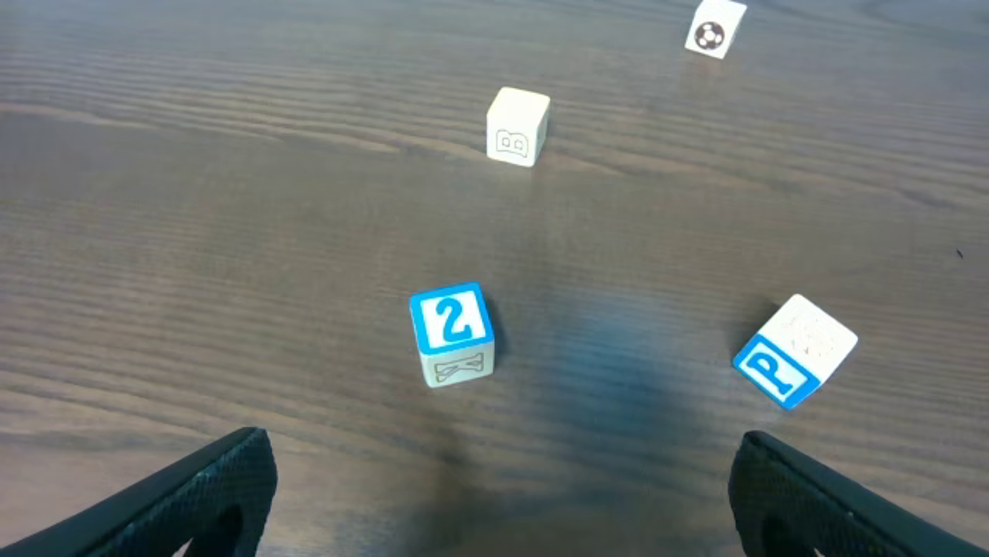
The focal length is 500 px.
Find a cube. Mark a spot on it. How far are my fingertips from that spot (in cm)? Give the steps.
Where the fingertips would meet: pixel (492, 457), depth ≈ 9.5 cm
Cube: pixel (795, 353), depth ≈ 19.8 cm
Ahead = object depth − fingertip depth = 19.8 − 9.5 = 10.3 cm
Right of the fingertips ≈ 11.9 cm
Down from the fingertips ≈ -0.4 cm
Distance = √(ahead² + right² + down²) = √(10.3² + 11.9² + (-0.4)²) = 15.7 cm
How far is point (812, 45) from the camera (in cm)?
39.3
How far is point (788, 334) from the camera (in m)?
0.203
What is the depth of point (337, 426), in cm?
20.8
